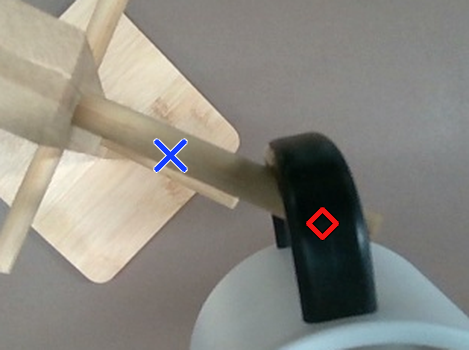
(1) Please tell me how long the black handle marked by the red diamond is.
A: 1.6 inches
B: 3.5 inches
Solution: A: 1.6 inches
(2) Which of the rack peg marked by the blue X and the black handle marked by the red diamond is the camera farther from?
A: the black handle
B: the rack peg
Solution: B: the rack peg
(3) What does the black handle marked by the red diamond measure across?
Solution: 0.6 inches
